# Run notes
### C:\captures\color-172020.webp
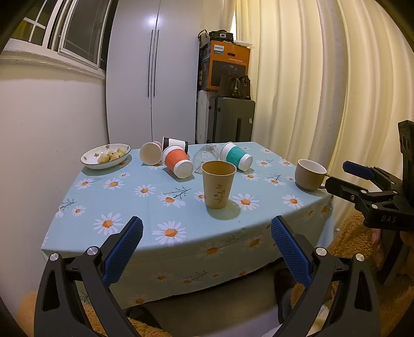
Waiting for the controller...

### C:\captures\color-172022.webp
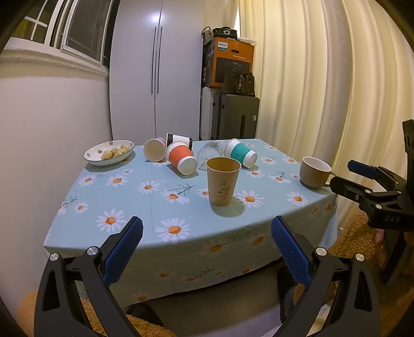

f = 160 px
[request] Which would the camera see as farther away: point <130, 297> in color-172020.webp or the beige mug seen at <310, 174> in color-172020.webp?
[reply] the beige mug seen at <310, 174> in color-172020.webp
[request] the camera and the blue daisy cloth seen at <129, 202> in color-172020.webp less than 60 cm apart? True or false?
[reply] true
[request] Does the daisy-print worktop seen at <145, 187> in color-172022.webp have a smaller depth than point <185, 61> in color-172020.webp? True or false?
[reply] true
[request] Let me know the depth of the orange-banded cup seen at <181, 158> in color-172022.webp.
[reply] about 42.2 cm
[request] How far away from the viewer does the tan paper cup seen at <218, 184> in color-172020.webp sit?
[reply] about 30.2 cm
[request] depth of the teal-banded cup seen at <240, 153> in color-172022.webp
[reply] about 48.6 cm
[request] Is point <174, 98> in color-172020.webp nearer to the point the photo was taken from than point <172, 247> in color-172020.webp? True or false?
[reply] false
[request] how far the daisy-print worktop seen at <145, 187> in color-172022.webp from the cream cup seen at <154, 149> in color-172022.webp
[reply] about 15.7 cm
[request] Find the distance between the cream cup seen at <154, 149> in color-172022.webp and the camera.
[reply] about 49.2 cm
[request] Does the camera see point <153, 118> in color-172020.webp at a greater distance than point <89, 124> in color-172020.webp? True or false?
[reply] true
